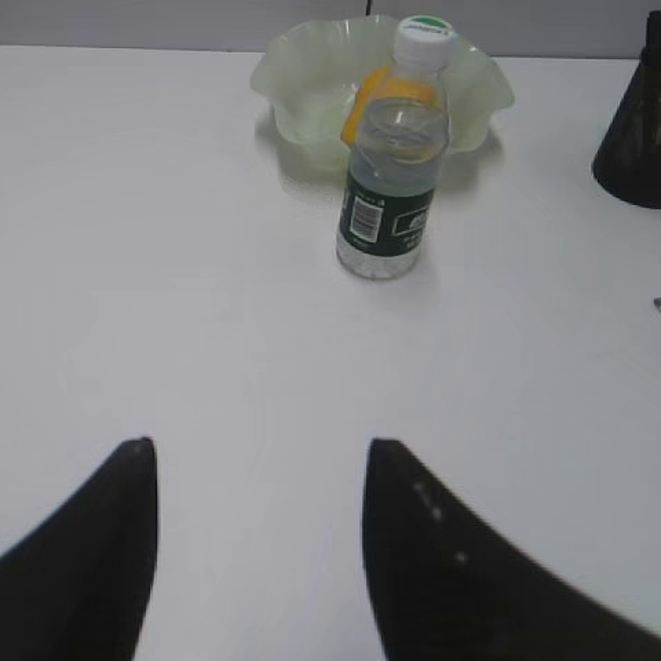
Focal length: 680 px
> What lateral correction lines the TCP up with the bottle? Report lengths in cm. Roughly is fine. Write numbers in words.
nine centimetres to the right
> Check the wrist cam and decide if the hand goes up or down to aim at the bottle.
up
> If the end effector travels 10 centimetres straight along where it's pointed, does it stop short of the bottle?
yes
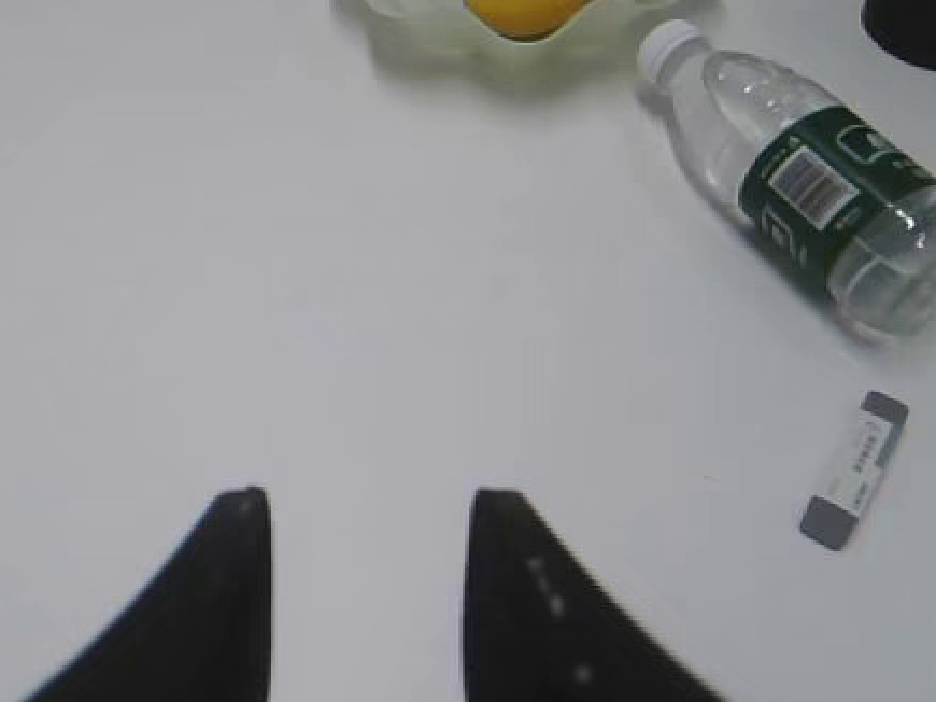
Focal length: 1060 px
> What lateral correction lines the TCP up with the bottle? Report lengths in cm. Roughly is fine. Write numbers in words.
nineteen centimetres to the right
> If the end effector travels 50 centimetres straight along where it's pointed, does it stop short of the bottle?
no
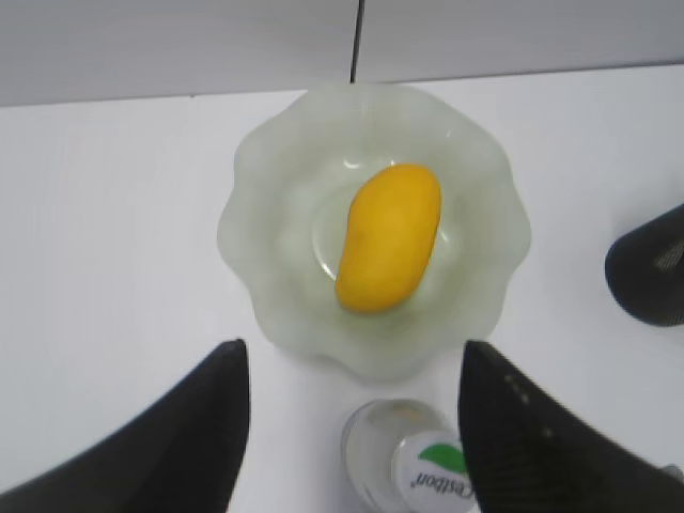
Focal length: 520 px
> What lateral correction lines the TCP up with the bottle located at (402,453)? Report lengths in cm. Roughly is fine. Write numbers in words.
two centimetres to the right
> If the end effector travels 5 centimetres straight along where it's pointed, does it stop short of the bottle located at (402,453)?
yes
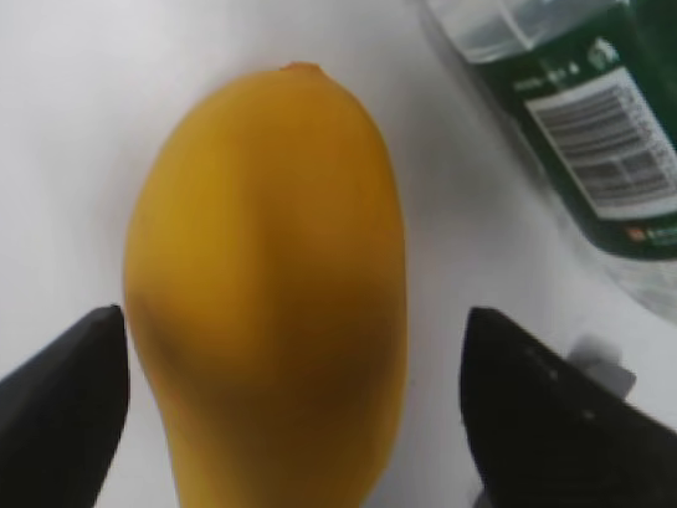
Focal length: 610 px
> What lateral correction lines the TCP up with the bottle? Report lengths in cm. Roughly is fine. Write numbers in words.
five centimetres to the right
